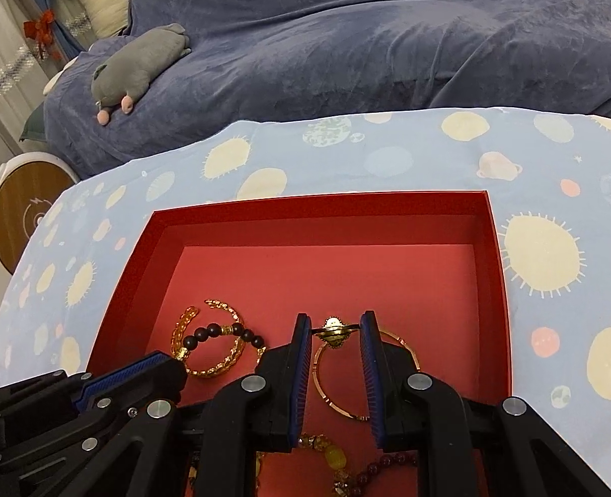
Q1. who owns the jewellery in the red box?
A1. i can't tell from the photo who it belongs to.

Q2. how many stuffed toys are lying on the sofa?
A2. just one

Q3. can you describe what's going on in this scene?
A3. black robot grippers are reaching over an open red box with bracelets and other jewellery in it, and one is holding a small gold piece. the box sits on a light blue patterned tablecloth. behind it there's a sofa with a blue cover and a soft toy on it.

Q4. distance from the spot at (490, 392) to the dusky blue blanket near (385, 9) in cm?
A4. ~90.2 cm.

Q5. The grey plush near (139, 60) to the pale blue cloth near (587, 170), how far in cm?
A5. ~115.9 cm.

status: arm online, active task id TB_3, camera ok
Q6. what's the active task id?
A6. the active task id is TB_3.

